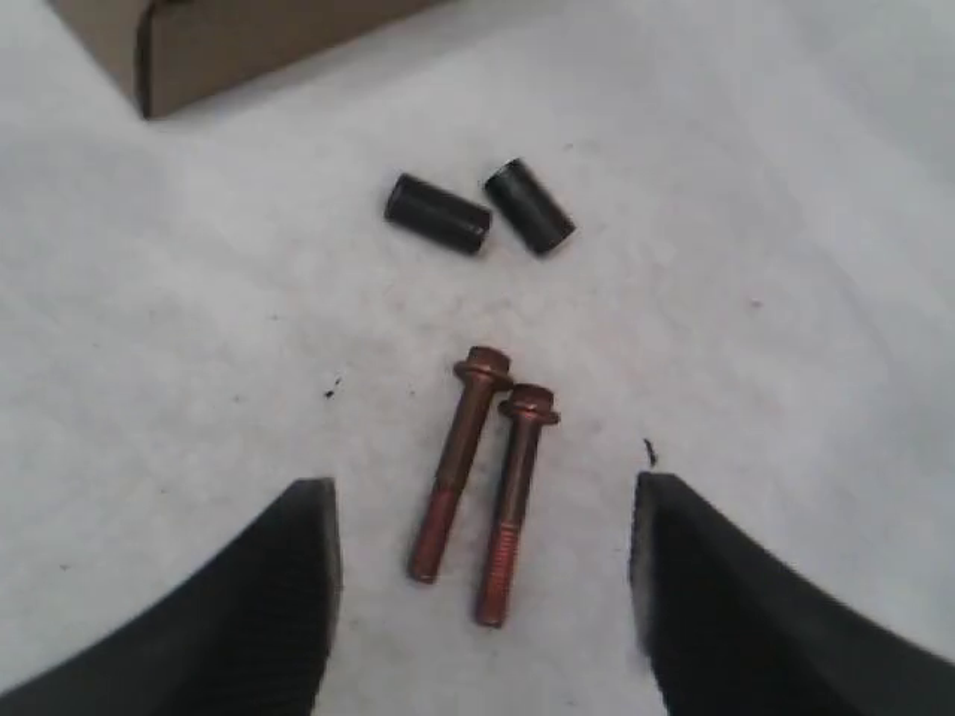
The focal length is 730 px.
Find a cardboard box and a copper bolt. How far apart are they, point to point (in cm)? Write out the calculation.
Cardboard box: pixel (170, 52), depth ≈ 20.3 cm
Copper bolt: pixel (482, 373), depth ≈ 21.6 cm
Difference across the image ≈ 12.3 cm
Depth difference = 21.6 - 20.3 = 1.3 cm
Straight-line distance = sqrt(difference across the image^2 + depth difference^2) = sqrt(12.3^2 + 1.3^2) = 12.4 cm
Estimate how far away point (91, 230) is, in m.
0.198
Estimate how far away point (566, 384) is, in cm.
23.2
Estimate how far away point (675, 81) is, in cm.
29.1
